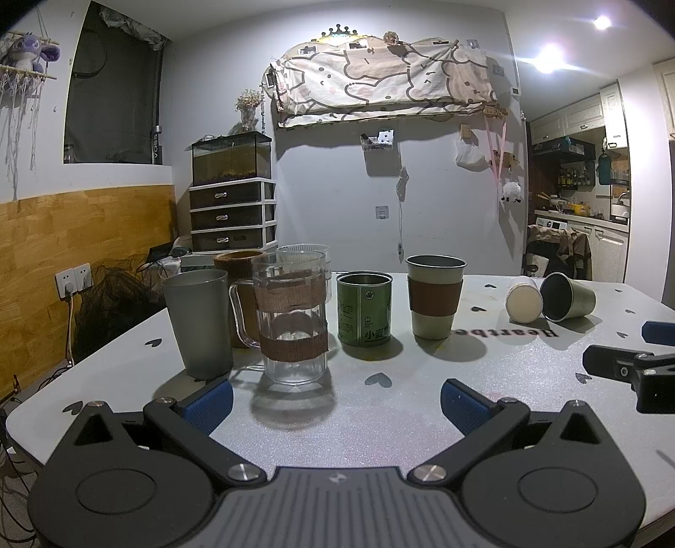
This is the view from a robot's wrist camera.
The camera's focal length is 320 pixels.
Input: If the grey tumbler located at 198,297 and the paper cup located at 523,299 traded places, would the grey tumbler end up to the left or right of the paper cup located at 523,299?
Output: right
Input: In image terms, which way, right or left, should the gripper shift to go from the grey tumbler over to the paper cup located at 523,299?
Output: right
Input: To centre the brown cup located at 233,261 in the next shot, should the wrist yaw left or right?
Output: left
